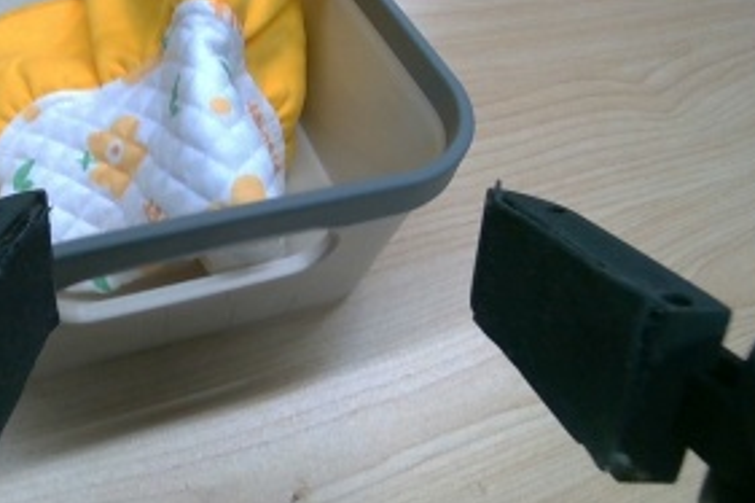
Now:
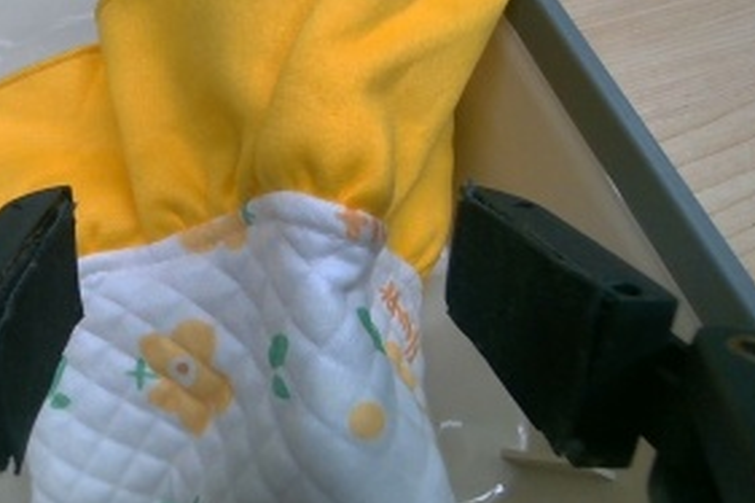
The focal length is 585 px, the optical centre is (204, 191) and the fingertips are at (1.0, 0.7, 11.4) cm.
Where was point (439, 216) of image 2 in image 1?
[292, 85]
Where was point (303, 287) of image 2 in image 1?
[190, 45]
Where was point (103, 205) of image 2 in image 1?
[73, 68]
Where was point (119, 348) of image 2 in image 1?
[73, 146]
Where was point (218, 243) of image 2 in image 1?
[146, 74]
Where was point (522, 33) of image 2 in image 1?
out of view
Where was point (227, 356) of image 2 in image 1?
[145, 133]
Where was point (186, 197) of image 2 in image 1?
[129, 56]
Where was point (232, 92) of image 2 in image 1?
out of view
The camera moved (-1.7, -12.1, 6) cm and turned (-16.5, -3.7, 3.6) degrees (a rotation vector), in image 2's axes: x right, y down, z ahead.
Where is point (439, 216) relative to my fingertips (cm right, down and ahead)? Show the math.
Match in image 1: (292, 85)
Lens distortion: small
With the camera's turn undone = (292, 85) rotated by (16.5, 3.7, -3.6) degrees = (329, -114)
Parallax in y = -114 - 216 = -330 px
Pixels from centre = -114 - 191 = -305 px
Depth = (focal length * move down - pixels from centre * move ahead) / parallax = (585 * (-12.1) - (-305) * 6) / (-330) = (-7078.5 - (-1830)) / (-330) = -5248.5 / (-330) = 15.9 cm
Right of the camera = (x - centre x) * depth / focal length = (439 - 204) * 15.9 / 585 = 6.4 cm
Down from the camera = (y - centre y) * depth / focal length = (216 - 191) * 15.9 / 585 = 0.7 cm
From the fingertips = (right, down, depth) - fingertips = (6.4, 0.7, 15.9) - (1.0, 0.7, 11.4) = (5.4, 0.0, 4.5) cm
Between the fingers? no
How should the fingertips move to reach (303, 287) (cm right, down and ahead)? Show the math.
Match in image 1: (190, 45)
Lens distortion: small
With the camera's turn undone = (190, 45) rotated by (16.5, 3.7, -3.6) degrees = (213, -154)
Parallax in y = -154 - 287 = -441 px
Pixels from centre = -154 - 191 = -345 px
Depth = (focal length * move down - pixels from centre * move ahead) / parallax = (585 * (-12.1) - (-345) * 6) / (-441) = (-7078.5 - (-2070)) / (-441) = -5008.5 / (-441) = 11.4 cm
Right of the camera = (x - centre x) * depth / focal length = (303 - 204) * 11.4 / 585 = 1.9 cm
Down from the camera = (y - centre y) * depth / focal length = (287 - 191) * 11.4 / 585 = 1.9 cm
From the fingertips = (right, down, depth) - fingertips = (1.9, 1.9, 11.4) - (1.0, 0.7, 11.4) = (0.9, 1.2, 0.0) cm
Between the fingers? maybe
